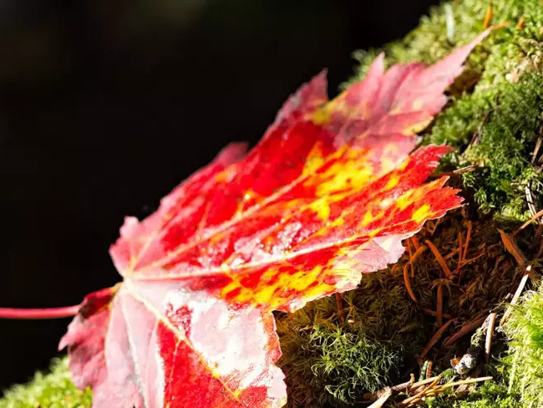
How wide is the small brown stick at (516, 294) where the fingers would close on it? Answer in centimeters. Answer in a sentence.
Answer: Side to side, the width of the small brown stick at (516, 294) is about 0.1 centimeters.
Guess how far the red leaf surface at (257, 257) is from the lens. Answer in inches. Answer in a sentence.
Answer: The red leaf surface at (257, 257) has a depth from the camera of 6.4 inches.
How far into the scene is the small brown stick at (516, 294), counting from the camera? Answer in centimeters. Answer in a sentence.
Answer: The range from the camera to the small brown stick at (516, 294) is 14.8 centimeters.
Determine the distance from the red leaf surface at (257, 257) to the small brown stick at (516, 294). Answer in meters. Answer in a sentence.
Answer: The red leaf surface at (257, 257) and the small brown stick at (516, 294) sit about 0.045 meters from each other.
